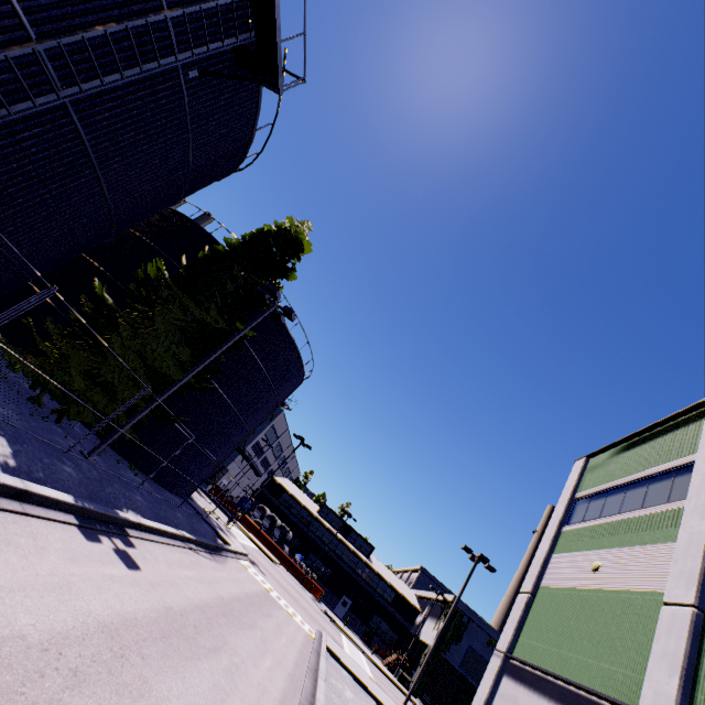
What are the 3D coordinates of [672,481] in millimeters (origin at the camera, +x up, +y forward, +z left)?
(-4383, 11938, -10837)

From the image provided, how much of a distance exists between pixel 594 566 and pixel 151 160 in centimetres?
2022

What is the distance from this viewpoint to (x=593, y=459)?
17875mm

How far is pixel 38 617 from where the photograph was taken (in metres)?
4.89

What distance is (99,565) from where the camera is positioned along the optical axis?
7500 millimetres

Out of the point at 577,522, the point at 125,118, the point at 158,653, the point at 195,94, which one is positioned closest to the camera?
the point at 158,653

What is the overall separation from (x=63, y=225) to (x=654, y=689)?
758 inches

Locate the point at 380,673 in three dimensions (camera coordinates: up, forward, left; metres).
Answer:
(-31.20, 34.25, -2.73)

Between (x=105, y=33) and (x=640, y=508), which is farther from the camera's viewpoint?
(x=640, y=508)

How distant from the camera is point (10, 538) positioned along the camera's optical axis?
5859 mm

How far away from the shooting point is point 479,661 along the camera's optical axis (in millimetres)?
40531

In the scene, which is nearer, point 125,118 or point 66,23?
point 66,23

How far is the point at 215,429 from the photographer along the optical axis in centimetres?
2284

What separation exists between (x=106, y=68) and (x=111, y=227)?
18.2 ft

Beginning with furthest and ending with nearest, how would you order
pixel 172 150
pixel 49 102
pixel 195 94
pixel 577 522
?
pixel 577 522 > pixel 172 150 > pixel 195 94 > pixel 49 102

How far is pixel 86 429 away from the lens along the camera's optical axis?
17.7 m

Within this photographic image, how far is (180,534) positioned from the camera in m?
14.2

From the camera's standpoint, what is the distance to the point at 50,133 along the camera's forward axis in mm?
8352

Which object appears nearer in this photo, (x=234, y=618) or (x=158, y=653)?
(x=158, y=653)

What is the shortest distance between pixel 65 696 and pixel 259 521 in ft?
164

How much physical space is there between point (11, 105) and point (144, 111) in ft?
9.86

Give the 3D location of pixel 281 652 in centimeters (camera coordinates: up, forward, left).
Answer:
(-1107, 1300, 262)

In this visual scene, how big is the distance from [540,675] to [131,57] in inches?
848
